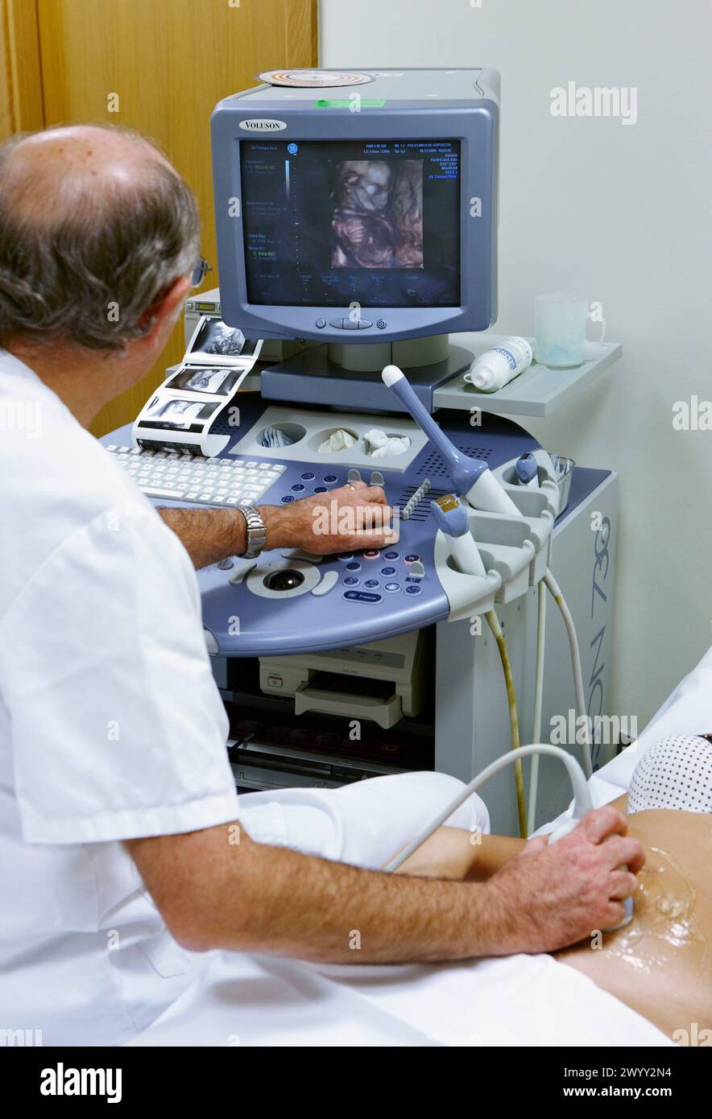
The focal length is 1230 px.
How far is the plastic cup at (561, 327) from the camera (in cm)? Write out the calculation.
Endpoints: (561, 294), (561, 369)
Real span ≈ 12.6 cm
Span in pixels = 369 - 294 = 75 px
Distance from the camera = focal length · real span / span in pixels = 1230 · 12.6 / 75 = 206.6 cm
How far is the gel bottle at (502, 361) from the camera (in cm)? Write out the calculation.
Endpoints: (467, 384), (527, 341)
Real span ≈ 11.5 cm
Span in pixels = √((527 - 467)² + (384 - 341)²) = 74 px
Distance from the camera = focal length · real span / span in pixels = 1230 · 11.5 / 74 = 191.1 cm
